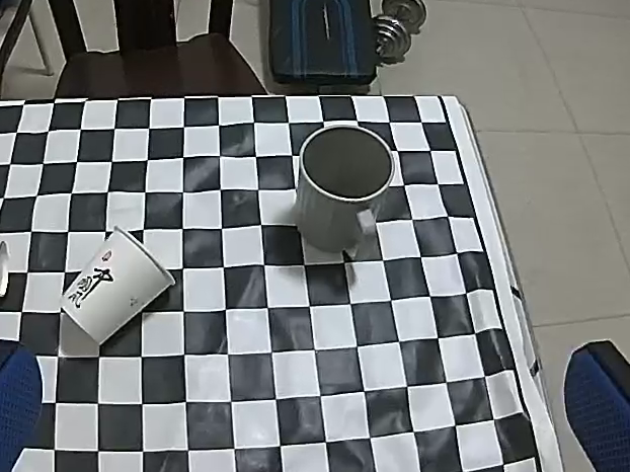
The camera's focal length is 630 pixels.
### Give me the width of the white paper cup at [125, 277], please. Tell me briefly.
The span of the white paper cup at [125, 277] from edge to edge is 57 millimeters.

### depth of the white paper cup at [125, 277]
Tell me briefly.
From the lens, the white paper cup at [125, 277] is about 499 millimeters away.

